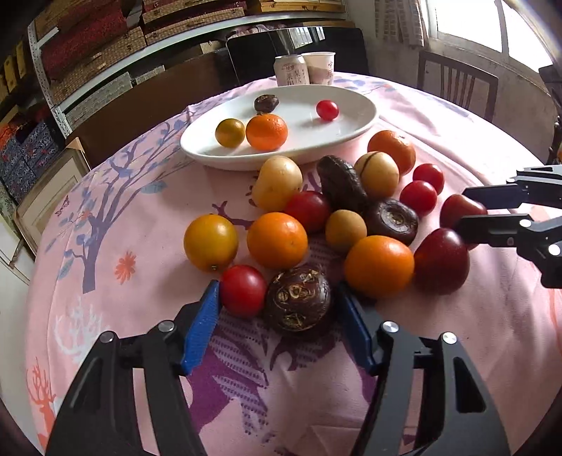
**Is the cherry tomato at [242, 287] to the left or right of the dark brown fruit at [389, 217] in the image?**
left

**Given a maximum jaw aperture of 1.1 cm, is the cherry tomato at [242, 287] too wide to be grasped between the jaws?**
yes

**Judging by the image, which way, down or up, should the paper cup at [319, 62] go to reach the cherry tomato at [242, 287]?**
down

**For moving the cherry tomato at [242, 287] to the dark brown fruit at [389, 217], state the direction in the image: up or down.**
up

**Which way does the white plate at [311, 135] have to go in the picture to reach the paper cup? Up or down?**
up

